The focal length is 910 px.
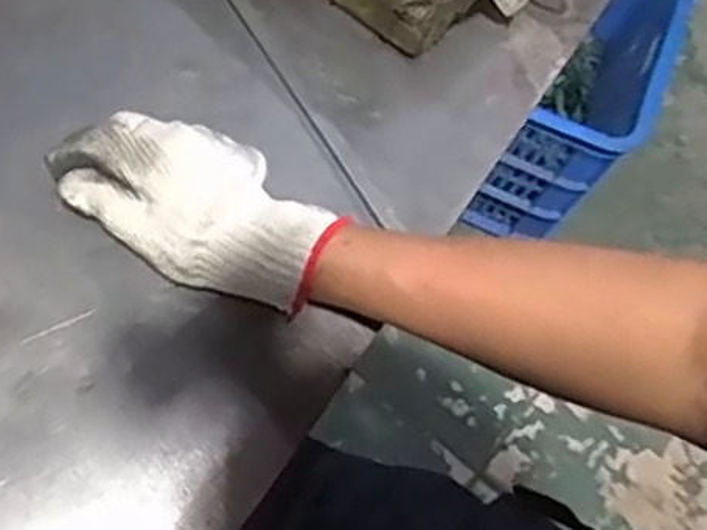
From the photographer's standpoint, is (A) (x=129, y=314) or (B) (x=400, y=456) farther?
(B) (x=400, y=456)

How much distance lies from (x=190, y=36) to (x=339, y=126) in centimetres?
11.1

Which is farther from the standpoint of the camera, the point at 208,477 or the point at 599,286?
the point at 208,477

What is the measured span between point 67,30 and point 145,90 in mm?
66

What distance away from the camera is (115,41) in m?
0.539

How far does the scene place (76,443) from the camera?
0.468 m

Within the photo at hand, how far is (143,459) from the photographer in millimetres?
474

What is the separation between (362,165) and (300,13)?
114 millimetres

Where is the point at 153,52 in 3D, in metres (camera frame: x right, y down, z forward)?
(-0.124, -0.132, 0.545)

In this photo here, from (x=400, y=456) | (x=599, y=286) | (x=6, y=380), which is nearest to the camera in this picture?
(x=599, y=286)

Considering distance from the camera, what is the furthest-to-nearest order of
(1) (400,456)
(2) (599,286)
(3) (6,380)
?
1. (1) (400,456)
2. (3) (6,380)
3. (2) (599,286)

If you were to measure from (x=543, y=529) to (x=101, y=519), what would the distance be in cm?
26.5

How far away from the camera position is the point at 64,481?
461 mm

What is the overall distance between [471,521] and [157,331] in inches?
9.02

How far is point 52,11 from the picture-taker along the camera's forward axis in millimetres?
541

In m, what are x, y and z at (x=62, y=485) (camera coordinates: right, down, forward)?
(-0.148, 0.113, 0.460)

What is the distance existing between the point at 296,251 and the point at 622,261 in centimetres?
14.8

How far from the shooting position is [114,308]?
1.598 feet

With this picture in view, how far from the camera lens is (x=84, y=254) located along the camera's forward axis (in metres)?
0.492

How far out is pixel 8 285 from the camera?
1.579 feet

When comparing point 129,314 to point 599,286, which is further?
point 129,314

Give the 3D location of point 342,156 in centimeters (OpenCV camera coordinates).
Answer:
(-0.7, -6.4, 54.0)

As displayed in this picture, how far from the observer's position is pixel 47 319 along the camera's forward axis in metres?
0.481
